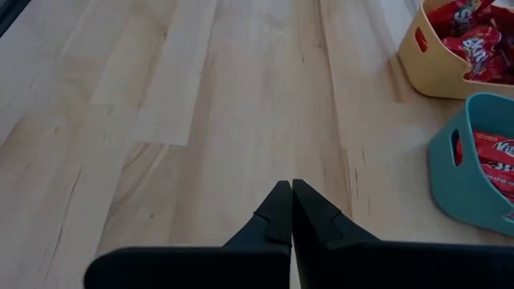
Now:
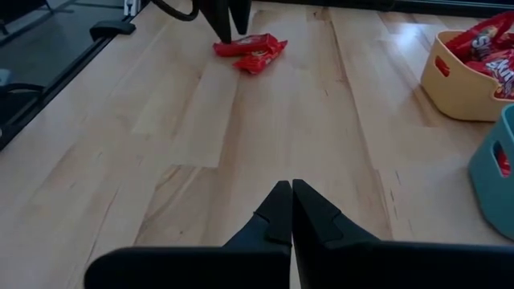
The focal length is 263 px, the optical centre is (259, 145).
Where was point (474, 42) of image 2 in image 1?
[456, 14]
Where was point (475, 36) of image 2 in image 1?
[458, 8]
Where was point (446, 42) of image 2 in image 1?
[429, 13]
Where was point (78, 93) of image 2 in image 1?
[18, 49]
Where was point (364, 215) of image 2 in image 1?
[328, 195]
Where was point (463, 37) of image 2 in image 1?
[447, 8]
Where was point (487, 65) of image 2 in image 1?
[463, 43]
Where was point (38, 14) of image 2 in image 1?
out of view
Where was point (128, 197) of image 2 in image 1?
[94, 178]
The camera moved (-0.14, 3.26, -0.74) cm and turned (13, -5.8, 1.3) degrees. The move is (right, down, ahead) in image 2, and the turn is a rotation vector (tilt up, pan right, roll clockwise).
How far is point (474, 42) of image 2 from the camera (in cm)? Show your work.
Match in image 1: (456, 14)
Lens distortion: small
With the camera's turn undone = (456, 14) rotated by (-13, 5.8, -1.3) degrees = (479, 70)
Parallax in y = 70 - 42 = 28 px
Pixels from centre = 70 - 145 = -75 px
Depth = (focal length * move down - pixels from centre * move ahead) / parallax = (263 * 3.26 - (-75) * (-0.74)) / 28 = (857.38 - 55.5) / 28 = 801.88 / 28 = 28.6 cm
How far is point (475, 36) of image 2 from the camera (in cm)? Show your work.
Match in image 1: (458, 8)
Lens distortion: small
With the camera's turn undone = (458, 8) rotated by (-13, 5.8, -1.3) degrees = (480, 65)
Parallax in y = 65 - 36 = 29 px
Pixels from centre = 65 - 145 = -80 px
Depth = (focal length * move down - pixels from centre * move ahead) / parallax = (263 * 3.26 - (-80) * (-0.74)) / 29 = (857.38 - 59.2) / 29 = 798.18 / 29 = 27.5 cm
